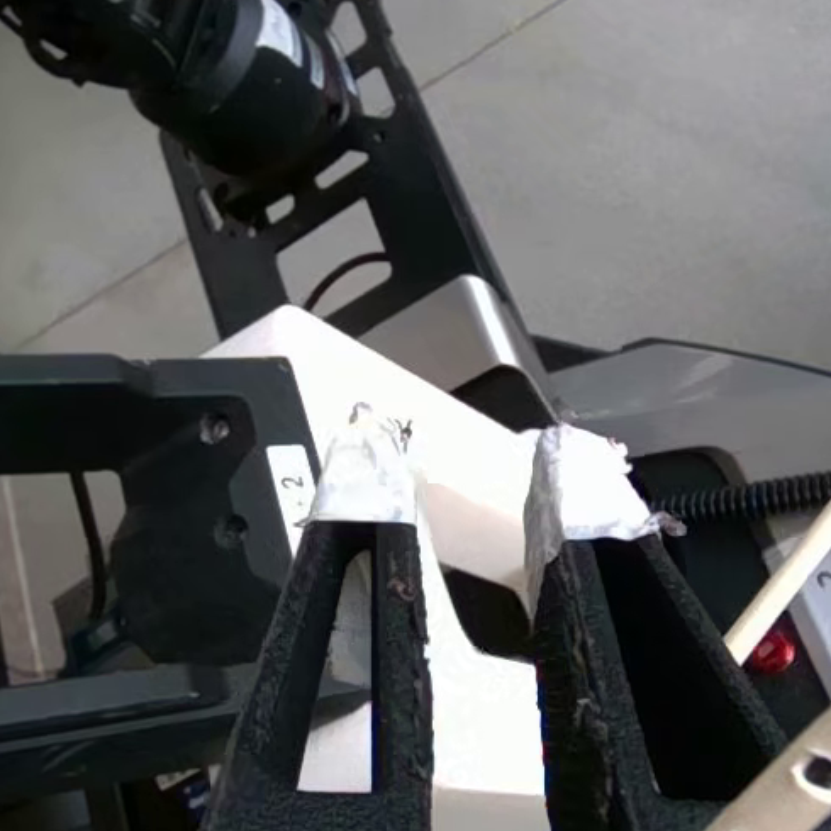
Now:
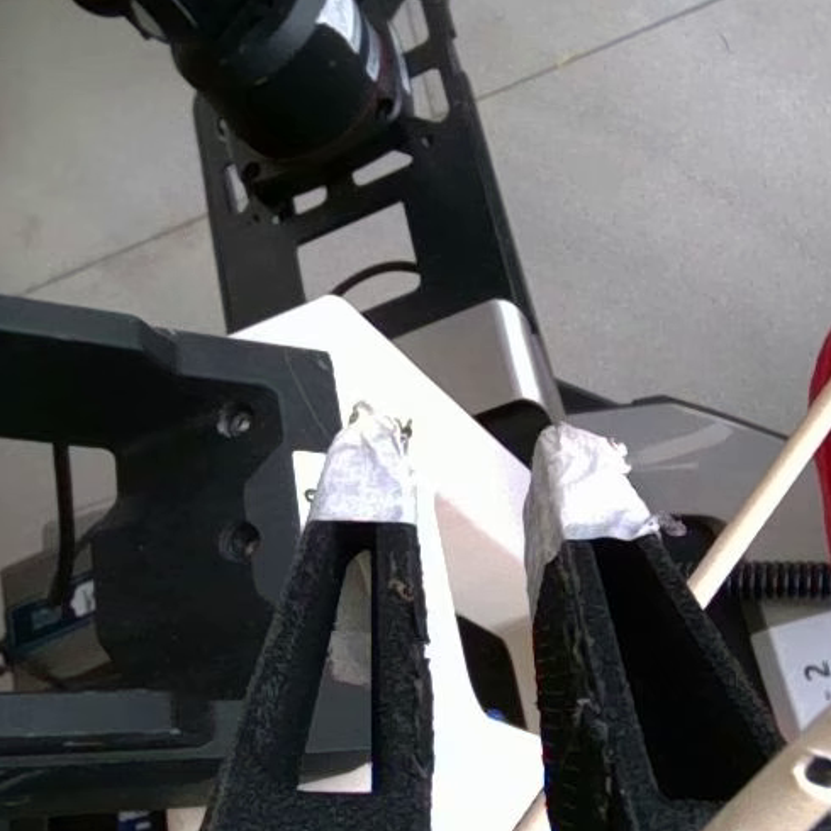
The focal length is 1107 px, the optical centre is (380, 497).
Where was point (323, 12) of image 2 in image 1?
[261, 35]
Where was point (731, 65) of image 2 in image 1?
[679, 4]
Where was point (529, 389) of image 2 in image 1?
[506, 355]
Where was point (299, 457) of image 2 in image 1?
[273, 451]
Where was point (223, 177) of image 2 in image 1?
[196, 200]
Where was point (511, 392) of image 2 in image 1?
[488, 361]
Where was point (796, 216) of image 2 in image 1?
[762, 141]
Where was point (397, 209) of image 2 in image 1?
[361, 204]
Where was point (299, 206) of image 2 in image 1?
[271, 216]
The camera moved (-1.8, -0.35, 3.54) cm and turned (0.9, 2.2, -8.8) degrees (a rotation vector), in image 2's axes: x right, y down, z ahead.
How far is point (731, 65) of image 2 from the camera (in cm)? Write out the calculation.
Same point in image 1: (679, 4)
Lens distortion: small
Corrected for the turn = (679, 4) rotated by (-0.9, -2.2, 8.8) degrees = (701, 77)
Shift in x = 701 − 731 = -30 px
Pixels from centre = 701 − 380 = 321 px
Depth = (focal length × move right − pixels from centre × move ahead) / shift = (1107 × (-1.8) − 321 × 3.54) / (-30) = (-1992.6 − 1136.34) / (-30) = -3128.94 / (-30) = 104.3 cm
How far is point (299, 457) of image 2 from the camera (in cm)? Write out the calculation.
Same point in image 1: (273, 451)
Lens distortion: small
Corrected for the turn = (273, 451) rotated by (-0.9, -2.2, 8.8) degrees = (237, 449)
Shift in x = 237 − 299 = -62 px
Pixels from centre = 237 − 380 = -143 px
Depth = (focal length × move right − pixels from centre × move ahead) / shift = (1107 × (-1.8) − (-143) × 3.54) / (-62) = (-1992.6 − (-506.22)) / (-62) = -1486.38 / (-62) = 24.0 cm
